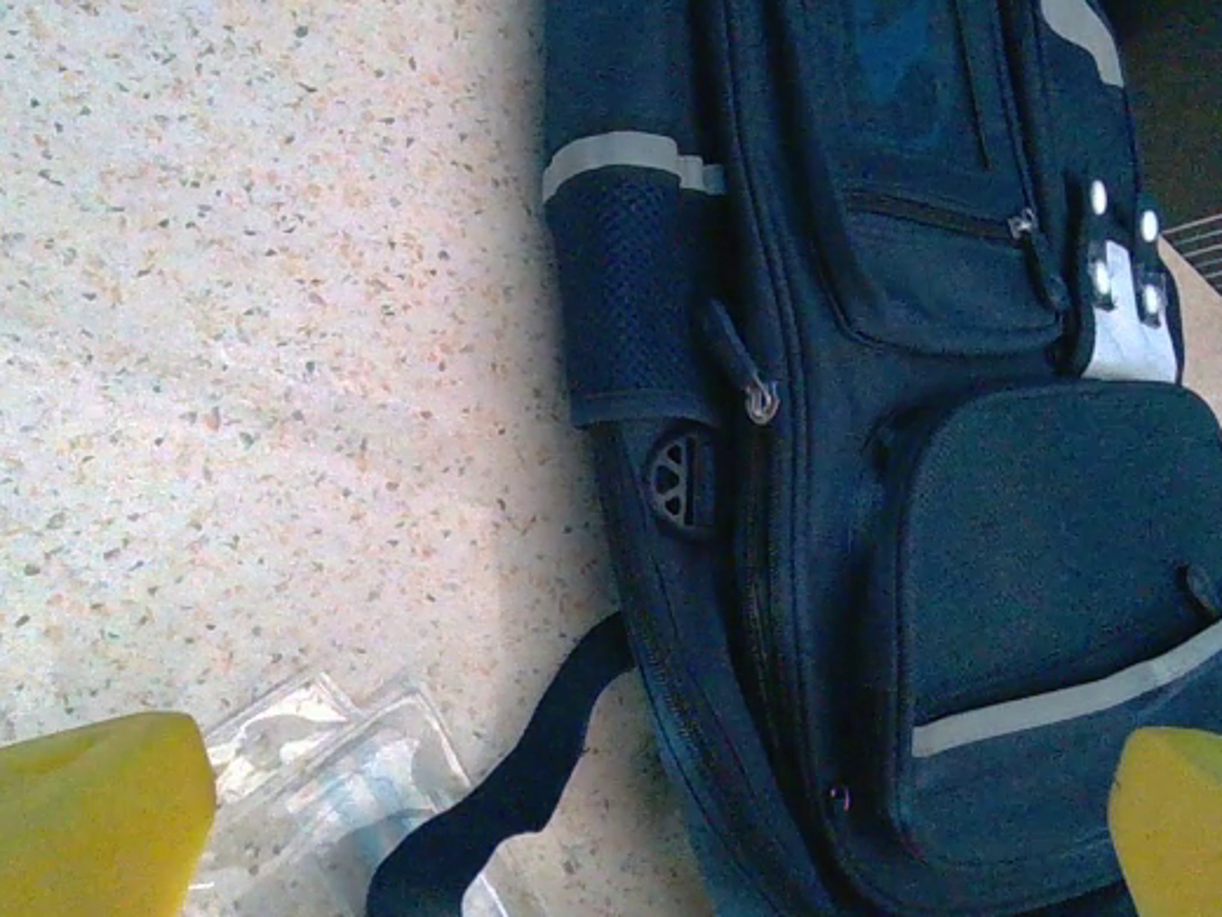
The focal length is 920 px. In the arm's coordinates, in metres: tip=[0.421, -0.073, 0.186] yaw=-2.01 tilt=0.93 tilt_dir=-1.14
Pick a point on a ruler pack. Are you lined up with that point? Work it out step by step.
Ruler pack: pixel (330, 777)
Spot straight below the gripper: (198, 672)
Error right in the picture: about 0.035 m
Error up in the picture: about -0.028 m
Picture right, in the arm's axes = (cos(yaw), sin(yaw)) = (cos(-2.01), sin(-2.01)) = (-0.425, -0.905)
Picture up, in the arm's axes = (-sin(yaw), cos(yaw)) = (0.905, -0.425)
Move = error right * picture right + error up * picture up = 0.035 * (-0.425, -0.905) + (-0.028) * (0.905, -0.425) = (-0.040, -0.020) m
New position = tip + move = (0.421, -0.073) + (-0.040, -0.020) = (0.381, -0.093) m
Length of the move = sqrt((-0.040)^2 + (-0.020)^2) = 0.045 m
Lined up (within 0.02 m)? 0.045 >= 0.02, so no
